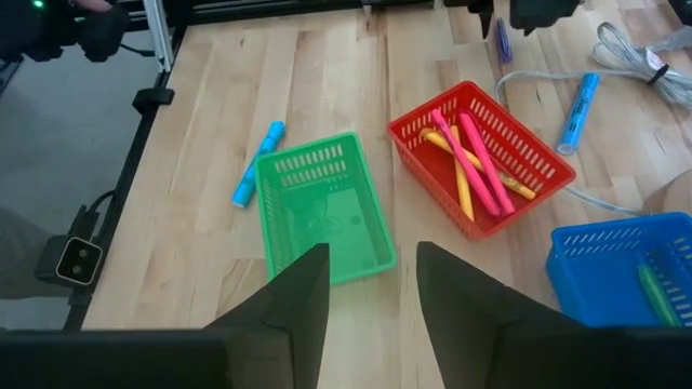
Looking through the camera, the spot at (251, 55) is about 21.1 inches away.
From where the picture was taken, the spot at (457, 158) is about 14.6 inches away.
Comparing how far the spot at (25, 195) and the spot at (358, 237) are from the camera, the nearer is the spot at (358, 237).
Depth-wise, the spot at (100, 141) exceeds the spot at (628, 265) by 52.4 inches.
By my estimate, the spot at (363, 196) is 14.6 inches from the camera.
A string stretched from the spot at (251, 55) to the spot at (628, 265) would measure 21.2 inches.
